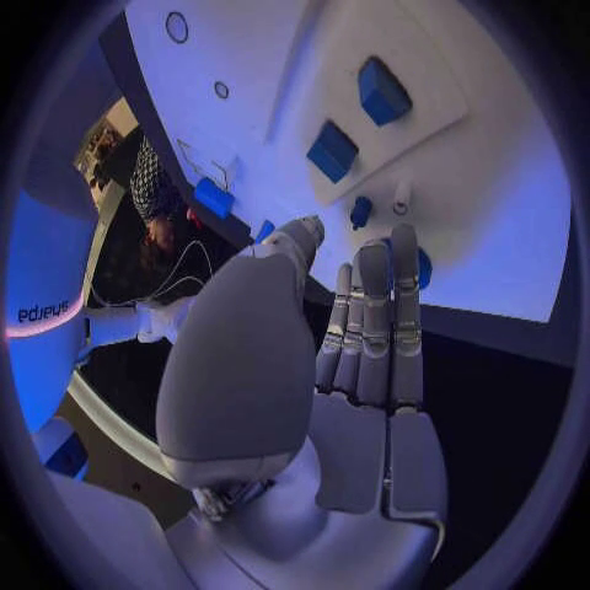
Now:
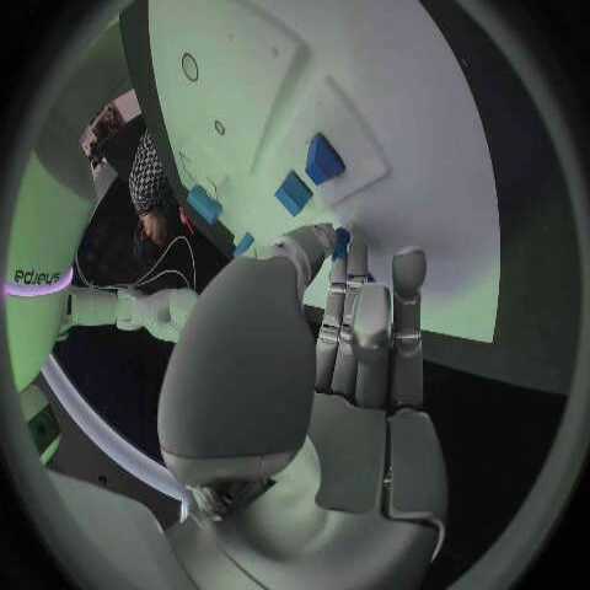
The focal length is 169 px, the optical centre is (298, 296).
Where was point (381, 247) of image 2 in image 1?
[444, 217]
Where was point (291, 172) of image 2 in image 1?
[328, 123]
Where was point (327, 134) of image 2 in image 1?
[385, 57]
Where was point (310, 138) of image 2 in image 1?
[358, 66]
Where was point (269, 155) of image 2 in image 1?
[292, 108]
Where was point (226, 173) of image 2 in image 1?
[236, 151]
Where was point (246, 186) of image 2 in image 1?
[262, 161]
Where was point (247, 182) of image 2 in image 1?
[263, 156]
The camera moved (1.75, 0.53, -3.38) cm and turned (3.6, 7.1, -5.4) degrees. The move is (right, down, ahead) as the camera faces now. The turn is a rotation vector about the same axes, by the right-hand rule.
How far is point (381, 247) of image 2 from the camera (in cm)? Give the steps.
Match in image 1: (444, 217)
Lens distortion: too large to triangulate
Depth by eye ≈ 12.4 cm
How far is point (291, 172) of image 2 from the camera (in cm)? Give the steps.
Match in image 1: (328, 123)
Lens distortion: too large to triangulate
Depth by eye ≈ 10.9 cm
